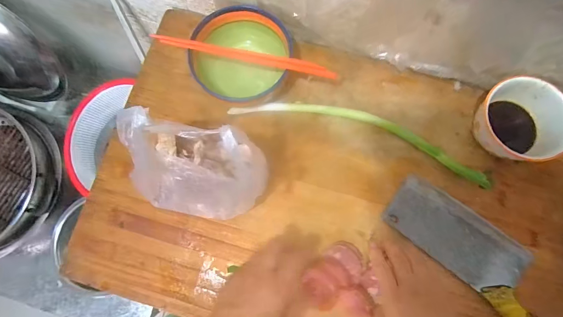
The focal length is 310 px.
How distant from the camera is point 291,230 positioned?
16.88 inches

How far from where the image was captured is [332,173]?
1.489ft

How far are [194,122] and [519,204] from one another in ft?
1.530

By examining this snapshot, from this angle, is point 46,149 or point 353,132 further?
point 46,149

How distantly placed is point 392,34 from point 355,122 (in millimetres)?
127

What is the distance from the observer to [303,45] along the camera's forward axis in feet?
1.620

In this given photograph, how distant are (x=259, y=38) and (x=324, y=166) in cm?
20.8

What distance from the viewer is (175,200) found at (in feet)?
1.316

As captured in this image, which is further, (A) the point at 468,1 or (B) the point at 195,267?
(B) the point at 195,267

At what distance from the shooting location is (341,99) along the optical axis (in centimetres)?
47.7

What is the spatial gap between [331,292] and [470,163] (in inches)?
10.46

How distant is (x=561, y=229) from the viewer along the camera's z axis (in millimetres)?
424

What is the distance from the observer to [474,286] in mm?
406

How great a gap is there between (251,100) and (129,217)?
0.781 ft

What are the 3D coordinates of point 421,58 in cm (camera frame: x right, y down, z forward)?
(20.0, -14.3, 45.0)

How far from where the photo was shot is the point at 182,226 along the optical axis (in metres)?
0.436

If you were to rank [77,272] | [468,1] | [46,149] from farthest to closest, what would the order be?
[46,149], [77,272], [468,1]

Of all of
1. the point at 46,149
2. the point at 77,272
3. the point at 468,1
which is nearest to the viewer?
the point at 468,1

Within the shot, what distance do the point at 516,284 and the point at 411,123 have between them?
0.818 feet

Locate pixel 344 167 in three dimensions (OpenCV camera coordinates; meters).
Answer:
(0.091, 0.013, 0.455)

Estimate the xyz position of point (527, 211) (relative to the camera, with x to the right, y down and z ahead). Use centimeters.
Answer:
(33.6, 7.3, 43.0)

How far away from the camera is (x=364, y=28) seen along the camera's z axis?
1.381 feet

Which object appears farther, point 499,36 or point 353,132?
point 353,132
